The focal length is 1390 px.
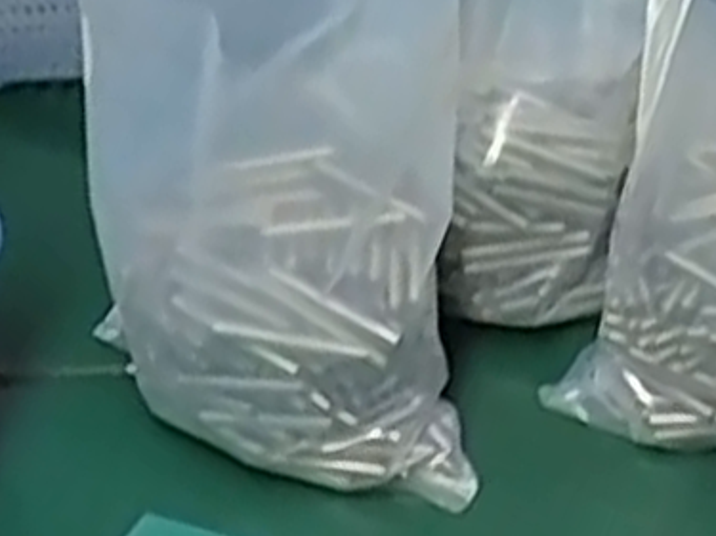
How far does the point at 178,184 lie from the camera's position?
1.727ft

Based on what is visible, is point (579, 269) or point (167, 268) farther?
point (579, 269)

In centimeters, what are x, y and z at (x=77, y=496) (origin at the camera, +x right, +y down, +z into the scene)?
(-11.5, 9.4, 58.6)

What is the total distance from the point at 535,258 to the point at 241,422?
142 millimetres

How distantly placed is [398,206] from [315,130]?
4.8 centimetres

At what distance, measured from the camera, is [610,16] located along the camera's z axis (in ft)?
1.915

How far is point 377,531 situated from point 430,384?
64mm

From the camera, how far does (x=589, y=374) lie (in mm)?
603

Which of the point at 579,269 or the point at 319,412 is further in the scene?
the point at 579,269

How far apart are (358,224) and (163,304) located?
8.2 cm

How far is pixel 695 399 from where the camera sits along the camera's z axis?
56.5 centimetres

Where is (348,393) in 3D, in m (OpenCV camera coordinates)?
(-0.004, 0.049, 0.543)

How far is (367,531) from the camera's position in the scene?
571 millimetres

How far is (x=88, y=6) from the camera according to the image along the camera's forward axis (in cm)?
48.2

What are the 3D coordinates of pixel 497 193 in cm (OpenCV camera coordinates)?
(5.8, -3.1, 57.6)

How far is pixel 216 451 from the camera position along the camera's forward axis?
0.589 metres

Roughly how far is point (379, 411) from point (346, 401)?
0.054 feet

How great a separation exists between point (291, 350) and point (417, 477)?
0.296ft

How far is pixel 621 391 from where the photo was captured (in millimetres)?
587

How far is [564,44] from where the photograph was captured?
59.7 cm
